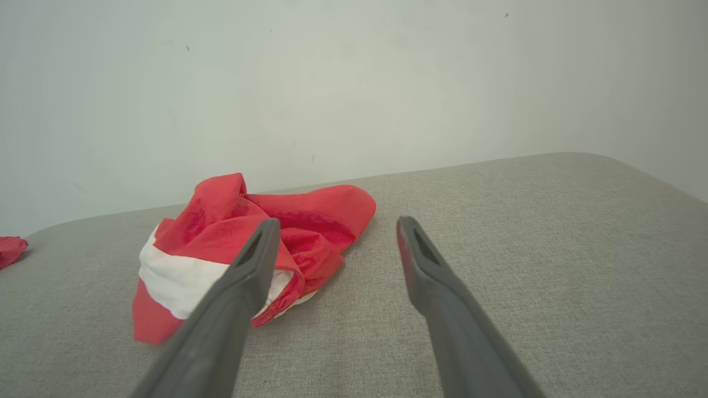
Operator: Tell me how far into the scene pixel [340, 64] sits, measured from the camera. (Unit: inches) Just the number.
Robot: 22.2
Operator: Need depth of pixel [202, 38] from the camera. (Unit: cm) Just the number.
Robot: 55.5
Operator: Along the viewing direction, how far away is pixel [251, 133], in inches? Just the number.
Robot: 24.6
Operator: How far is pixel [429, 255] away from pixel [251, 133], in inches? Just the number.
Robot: 23.9
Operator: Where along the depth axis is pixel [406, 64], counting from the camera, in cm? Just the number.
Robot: 55.8
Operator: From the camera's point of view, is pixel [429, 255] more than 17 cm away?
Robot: No
